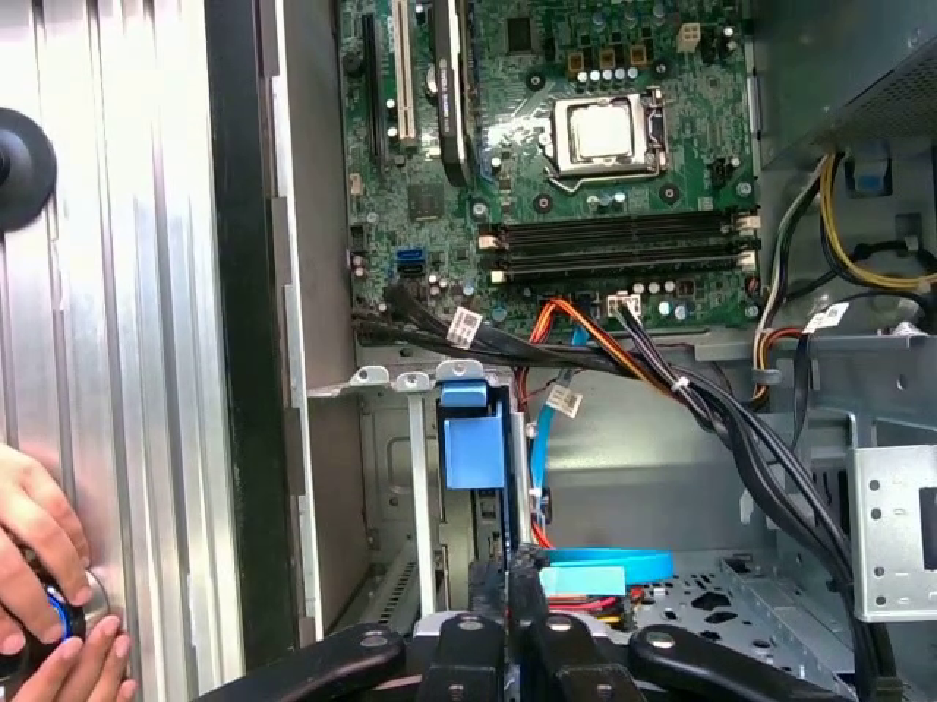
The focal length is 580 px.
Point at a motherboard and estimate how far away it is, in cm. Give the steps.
Location: (545, 149)
Edges: (347, 168), (753, 160)
Apparent size = sqrt((753 - 347)^2 + (168 - 160)^2) = 406 px
Physical size: about 24.6 cm
Distance from the camera = focal length * physical size / apparent size = 580 * 24.6 / 406 = 35.1 cm
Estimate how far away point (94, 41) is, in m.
0.392
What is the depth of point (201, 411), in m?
0.389
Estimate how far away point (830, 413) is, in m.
0.345
